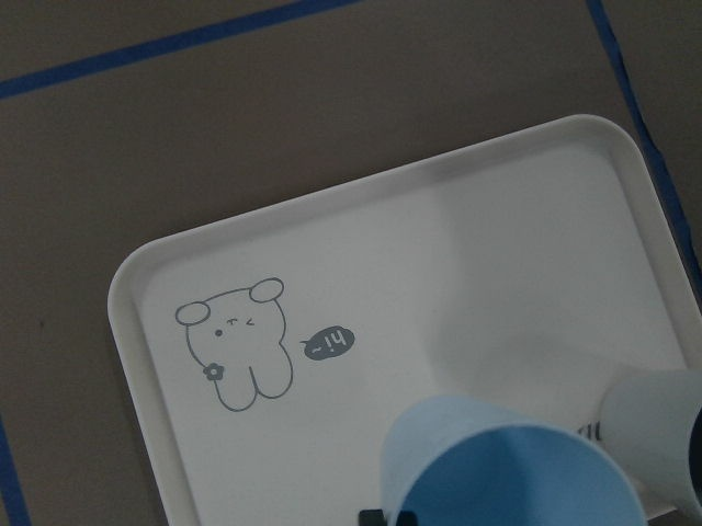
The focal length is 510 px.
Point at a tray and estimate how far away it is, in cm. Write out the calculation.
Location: (362, 274)
Edge pixels: (138, 418), (679, 255)
Size in pixels = sqrt((679 - 138)^2 + (418 - 255)^2) = 565 px
Actual size ≈ 31.2 cm
Depth = focal length * actual size / size in pixels = 510 * 31.2 / 565 = 28.2 cm
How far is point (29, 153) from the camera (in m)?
0.281
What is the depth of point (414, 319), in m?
0.287
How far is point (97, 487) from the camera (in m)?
0.265
